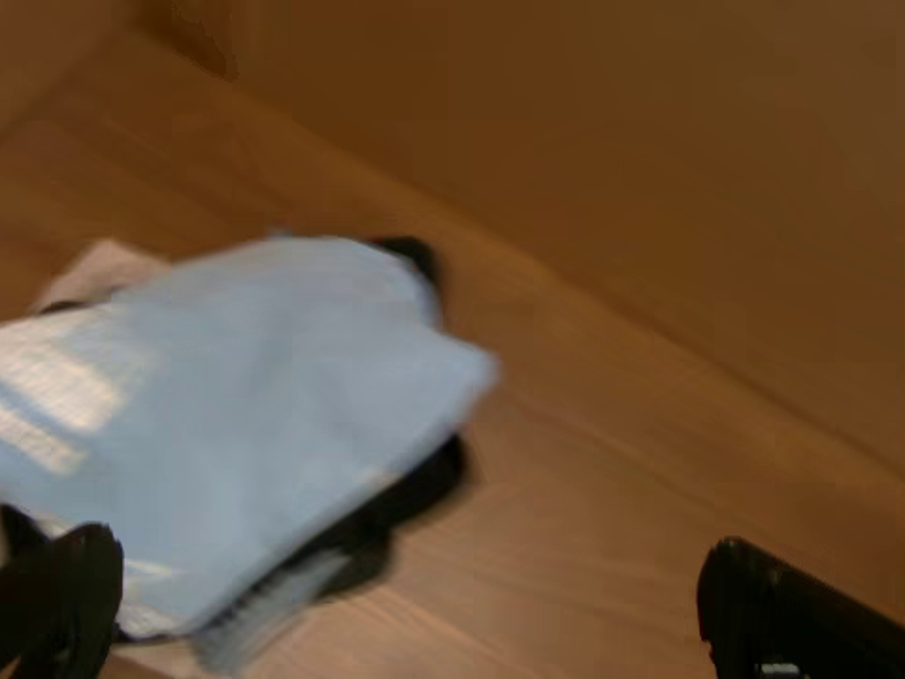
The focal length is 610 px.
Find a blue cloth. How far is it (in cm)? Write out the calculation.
Location: (197, 414)
Opposite edges: (28, 511), (379, 250)
Apparent size = √((379 − 28)² + (511 − 250)²) = 437 px
True size ≈ 21.8 cm
Distance = focal length × true size ÷ apparent size = 610 × 21.8 ÷ 437 = 30.4 cm
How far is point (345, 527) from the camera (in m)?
0.312
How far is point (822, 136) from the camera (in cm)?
45.4
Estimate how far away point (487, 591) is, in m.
0.496
